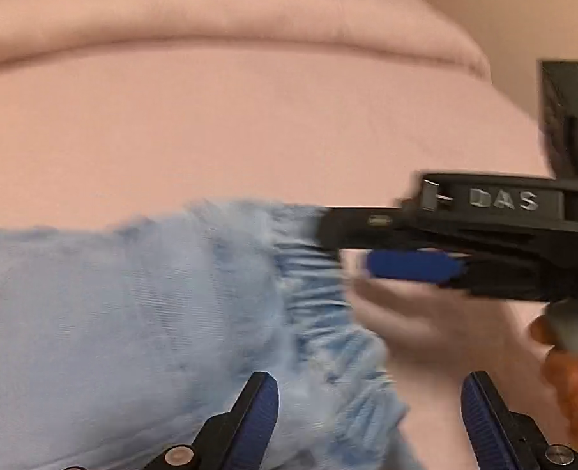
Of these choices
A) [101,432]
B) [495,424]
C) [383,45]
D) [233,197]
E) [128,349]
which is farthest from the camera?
[383,45]

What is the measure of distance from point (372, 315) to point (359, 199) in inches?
4.74

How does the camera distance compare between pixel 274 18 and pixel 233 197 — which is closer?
pixel 233 197

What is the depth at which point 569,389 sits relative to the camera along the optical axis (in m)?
0.120

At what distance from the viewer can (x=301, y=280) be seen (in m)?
0.187

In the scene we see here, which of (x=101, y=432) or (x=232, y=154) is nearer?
(x=101, y=432)

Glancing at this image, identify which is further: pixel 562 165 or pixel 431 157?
pixel 431 157

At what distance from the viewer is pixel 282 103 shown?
427 mm

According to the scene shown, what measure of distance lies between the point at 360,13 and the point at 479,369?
1.777 feet

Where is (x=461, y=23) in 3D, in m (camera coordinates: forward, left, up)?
(0.977, -0.474, 0.652)

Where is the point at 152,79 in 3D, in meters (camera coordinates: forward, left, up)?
(0.418, 0.166, 0.180)

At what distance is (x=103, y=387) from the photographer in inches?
6.03

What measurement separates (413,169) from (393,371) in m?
0.234

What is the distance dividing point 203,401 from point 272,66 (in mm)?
445

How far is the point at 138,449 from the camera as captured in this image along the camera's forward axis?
141 millimetres

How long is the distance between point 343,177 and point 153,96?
225 mm

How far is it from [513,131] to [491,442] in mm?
605

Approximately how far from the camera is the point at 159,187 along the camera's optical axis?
299 mm

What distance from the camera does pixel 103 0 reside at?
15.87 inches

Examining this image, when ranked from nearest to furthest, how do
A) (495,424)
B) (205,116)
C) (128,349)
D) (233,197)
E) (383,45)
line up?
1. (495,424)
2. (128,349)
3. (233,197)
4. (205,116)
5. (383,45)

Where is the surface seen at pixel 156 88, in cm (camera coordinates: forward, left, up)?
(40.5, 15.5, 16.3)

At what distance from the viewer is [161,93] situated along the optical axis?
0.400 metres

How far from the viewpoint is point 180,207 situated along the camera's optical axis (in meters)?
0.286
